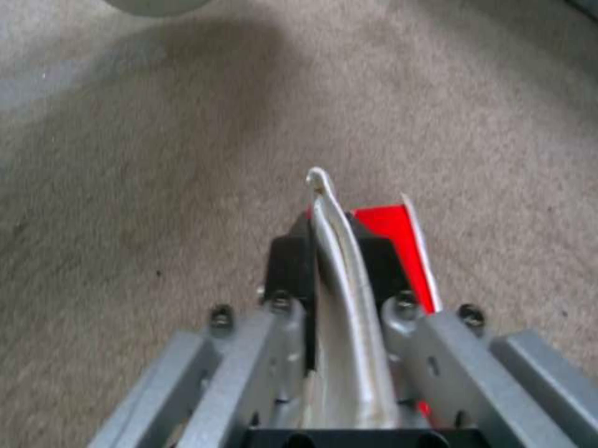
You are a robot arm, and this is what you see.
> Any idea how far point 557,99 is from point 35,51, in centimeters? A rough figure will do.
approximately 53cm
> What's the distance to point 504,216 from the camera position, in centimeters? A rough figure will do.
approximately 21cm
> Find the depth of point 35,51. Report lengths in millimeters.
approximately 330mm
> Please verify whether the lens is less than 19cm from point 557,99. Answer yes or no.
no
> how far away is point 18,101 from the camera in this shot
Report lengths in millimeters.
approximately 290mm
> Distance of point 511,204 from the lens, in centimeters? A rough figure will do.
approximately 22cm
